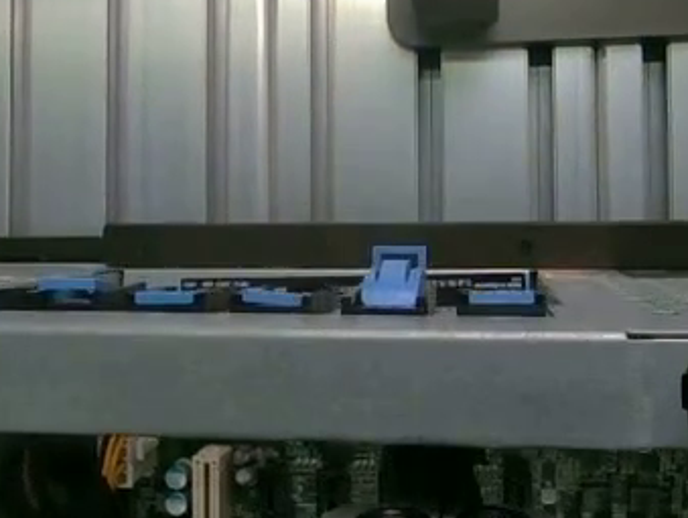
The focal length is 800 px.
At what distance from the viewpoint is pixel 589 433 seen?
0.378 feet

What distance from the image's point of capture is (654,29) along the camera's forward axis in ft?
0.875

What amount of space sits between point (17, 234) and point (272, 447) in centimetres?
13.0

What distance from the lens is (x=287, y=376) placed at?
123mm

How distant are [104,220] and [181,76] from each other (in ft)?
0.203

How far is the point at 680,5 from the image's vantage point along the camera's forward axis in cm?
26.5

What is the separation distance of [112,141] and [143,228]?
39mm

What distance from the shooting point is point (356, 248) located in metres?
0.279

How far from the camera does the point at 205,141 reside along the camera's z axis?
30.0cm

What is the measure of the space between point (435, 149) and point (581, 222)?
0.192 ft

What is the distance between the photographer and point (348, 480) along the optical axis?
276 mm

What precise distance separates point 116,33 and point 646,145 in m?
0.201

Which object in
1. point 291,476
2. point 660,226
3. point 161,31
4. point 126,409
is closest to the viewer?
point 126,409

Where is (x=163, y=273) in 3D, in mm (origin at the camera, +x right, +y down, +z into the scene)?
(-64, 5, 289)

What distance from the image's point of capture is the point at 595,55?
277mm

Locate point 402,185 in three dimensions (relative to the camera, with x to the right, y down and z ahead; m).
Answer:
(0.021, -0.027, 0.288)

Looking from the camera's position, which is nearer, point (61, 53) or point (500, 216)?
point (500, 216)

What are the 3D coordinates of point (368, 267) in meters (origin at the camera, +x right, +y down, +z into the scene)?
(0.009, 0.003, 0.278)

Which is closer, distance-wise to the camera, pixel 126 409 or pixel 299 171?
pixel 126 409

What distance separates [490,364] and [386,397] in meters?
0.016

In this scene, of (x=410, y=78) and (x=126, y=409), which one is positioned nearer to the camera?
(x=126, y=409)

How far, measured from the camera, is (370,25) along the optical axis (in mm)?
287

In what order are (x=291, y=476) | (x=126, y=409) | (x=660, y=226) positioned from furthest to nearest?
(x=291, y=476), (x=660, y=226), (x=126, y=409)
